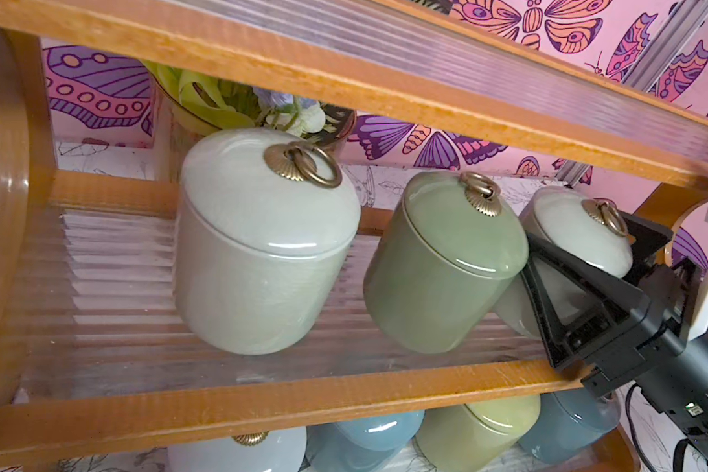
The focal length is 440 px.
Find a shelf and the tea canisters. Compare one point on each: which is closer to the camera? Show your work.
Shelf: pixel (287, 66), depth ~ 12.5 cm
Tea canisters: pixel (265, 257), depth ~ 16.3 cm
Depths: 12.5 < 16.3
Closer: shelf
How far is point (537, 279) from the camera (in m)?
0.273
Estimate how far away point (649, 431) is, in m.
0.520
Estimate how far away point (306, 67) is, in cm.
12.8
